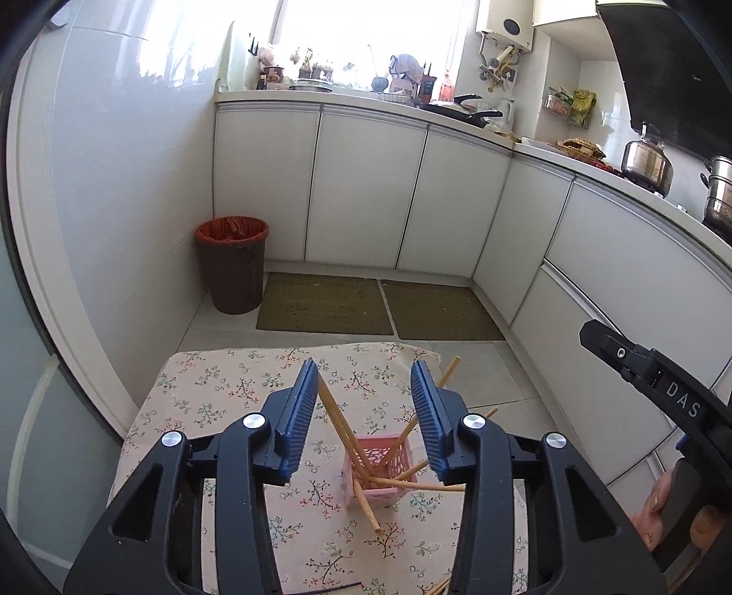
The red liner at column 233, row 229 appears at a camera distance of 96.3 centimetres.
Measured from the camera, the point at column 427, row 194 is 106.7 centimetres away.
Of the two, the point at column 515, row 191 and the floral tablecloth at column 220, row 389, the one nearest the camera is the floral tablecloth at column 220, row 389.
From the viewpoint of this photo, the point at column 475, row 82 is 120.3 centimetres away.
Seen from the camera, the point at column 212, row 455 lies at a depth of 6.6 centimetres.
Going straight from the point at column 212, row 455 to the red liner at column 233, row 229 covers 105.5 centimetres.
